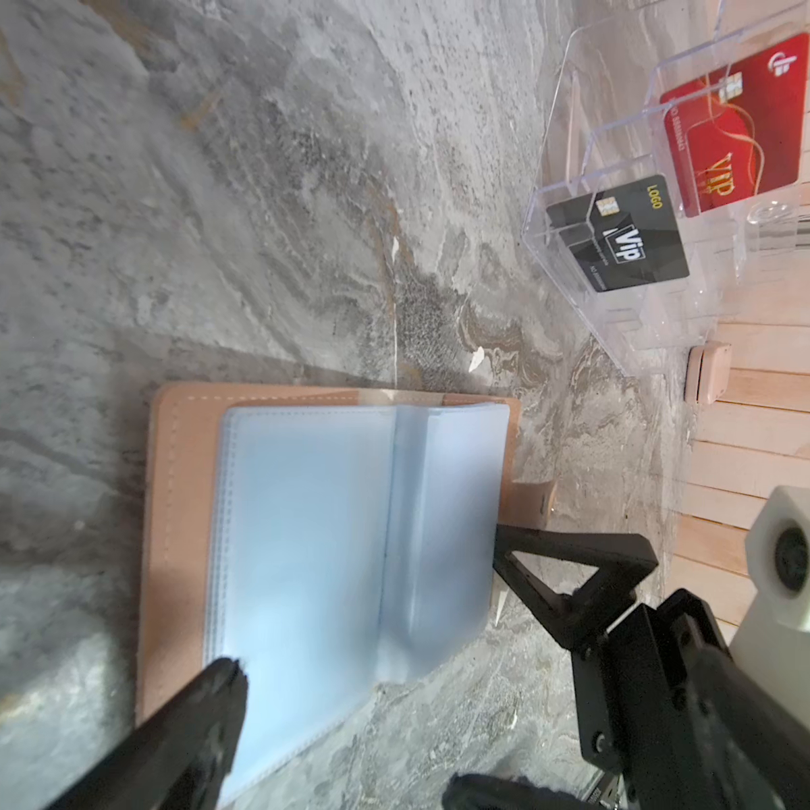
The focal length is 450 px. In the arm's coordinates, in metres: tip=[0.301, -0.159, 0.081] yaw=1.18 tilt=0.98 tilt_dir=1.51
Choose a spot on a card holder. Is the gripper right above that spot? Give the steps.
Card holder: at (318, 533)
Where the gripper would land: (305, 585)
Error right in the picture ≈ 0.006 m
Error up in the picture ≈ 0.012 m
Picture right, in the arm's axes = (cos(yaw), sin(yaw)) = (cos(1.18), sin(1.18)) = (0.381, 0.925)
Picture up, in the arm's axes = (-sin(yaw), cos(yaw)) = (-0.925, 0.381)
Move = error right × picture right + error up × picture up = 0.006 × (0.381, 0.925) + 0.012 × (-0.925, 0.381) = (-0.009, 0.010) m
New position = tip + move = (0.301, -0.159) + (-0.009, 0.010) = (0.292, -0.149) m
Distance to move = √((-0.009)² + 0.010²) = 0.013 m
Lined up (within 0.02 m)? 0.013 < 0.02, so yes
